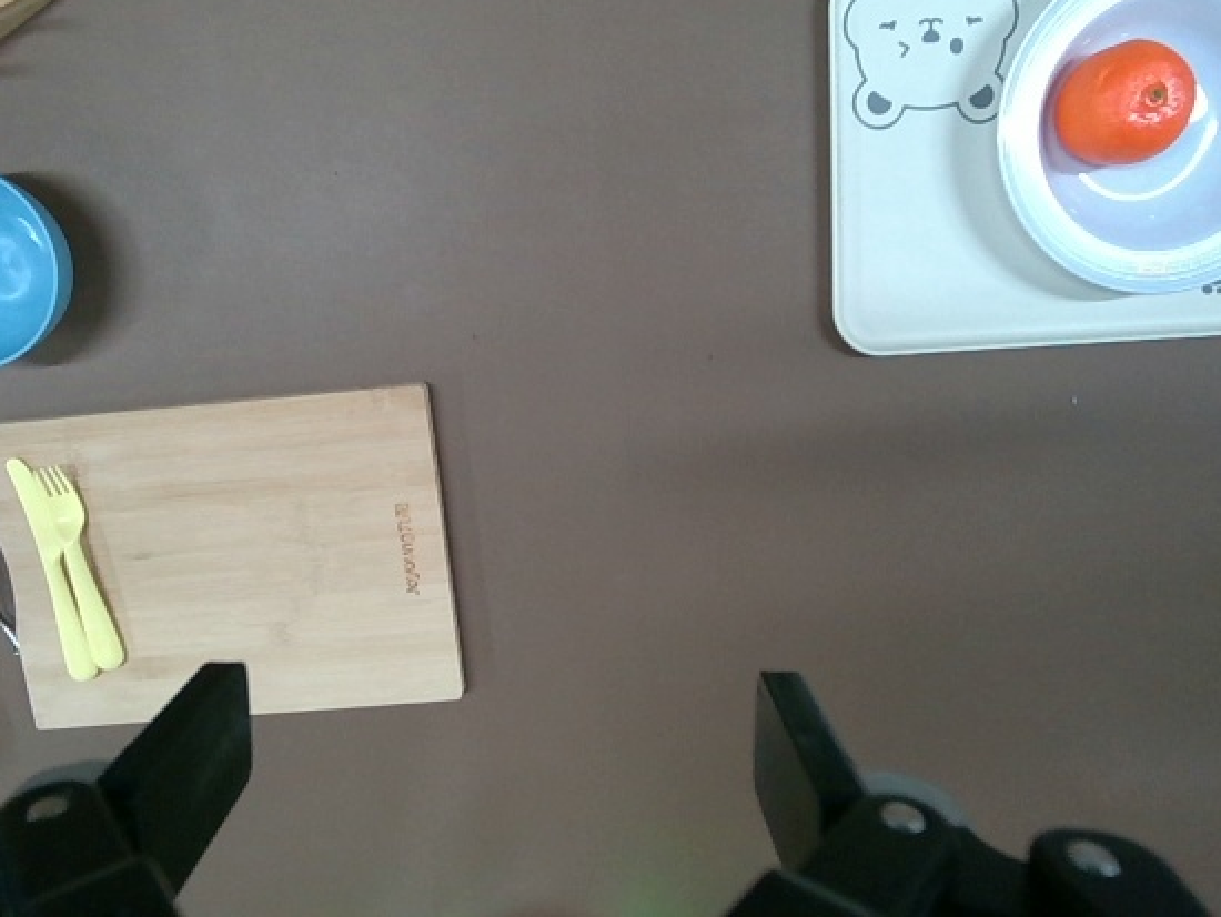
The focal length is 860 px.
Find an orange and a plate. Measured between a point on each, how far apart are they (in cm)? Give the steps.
Orange: pixel (1124, 101), depth ≈ 53.2 cm
Plate: pixel (1164, 223), depth ≈ 58.9 cm
Difference across the image ≈ 9.2 cm
Depth difference = 58.9 - 53.2 = 5.7 cm
Distance = sqrt(difference across the image^2 + depth difference^2) = sqrt(9.2^2 + 5.7^2) = 10.8 cm
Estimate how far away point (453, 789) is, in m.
0.667
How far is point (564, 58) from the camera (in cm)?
57.9
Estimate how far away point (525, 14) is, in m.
0.574
